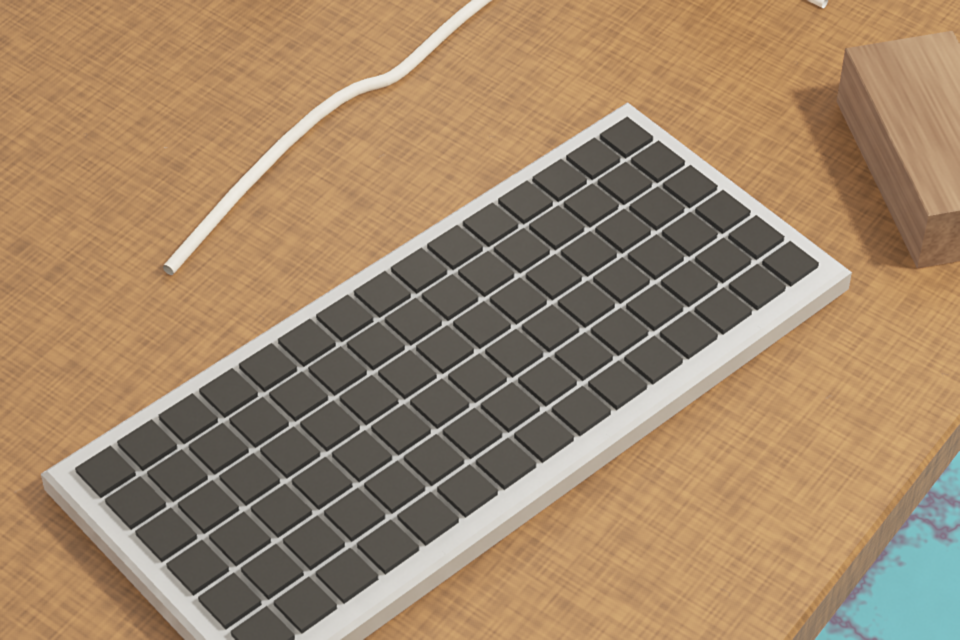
depth at the block at (910, 135)	94.8 centimetres
the keyboard at (444, 392) compared to the spot at pixel (166, 69), nearer	The keyboard at (444, 392)
the spot at pixel (523, 241) distance from viewpoint	93.0 centimetres
distance between the block at (910, 135) and the spot at pixel (408, 295)	21.8 centimetres
farther of the spot at pixel (395, 80) and the spot at pixel (390, 468)	The spot at pixel (395, 80)
the spot at pixel (161, 553) distance to camera	83.1 centimetres
lens-to-spot at pixel (658, 419) distance	88.4 centimetres
the spot at pixel (408, 295) range from camera	91.2 centimetres
